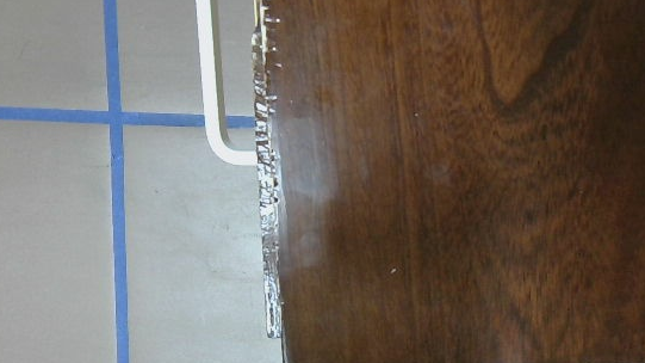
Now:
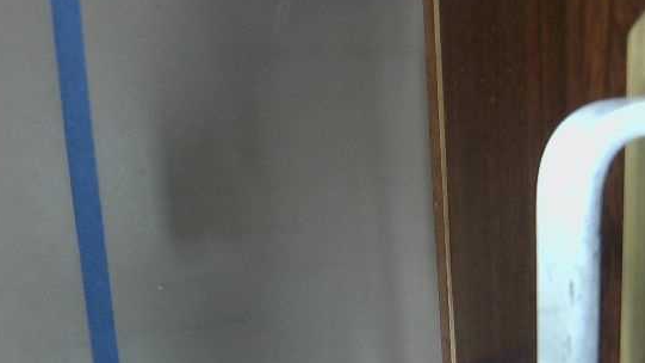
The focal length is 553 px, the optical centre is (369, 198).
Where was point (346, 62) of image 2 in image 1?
out of view
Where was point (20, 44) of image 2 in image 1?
out of view
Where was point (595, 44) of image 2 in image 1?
out of view
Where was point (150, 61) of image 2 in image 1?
out of view
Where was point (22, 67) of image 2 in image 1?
out of view
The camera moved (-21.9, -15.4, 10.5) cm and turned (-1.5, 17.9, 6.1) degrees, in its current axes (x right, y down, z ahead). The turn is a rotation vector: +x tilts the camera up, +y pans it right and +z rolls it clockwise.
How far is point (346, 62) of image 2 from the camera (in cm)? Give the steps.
Same point in image 1: out of view, so can't triangulate
Estimated depth ≈ 25.1 cm
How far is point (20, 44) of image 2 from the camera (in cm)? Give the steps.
Same point in image 1: out of view, so can't triangulate
Estimated depth ≈ 21.0 cm
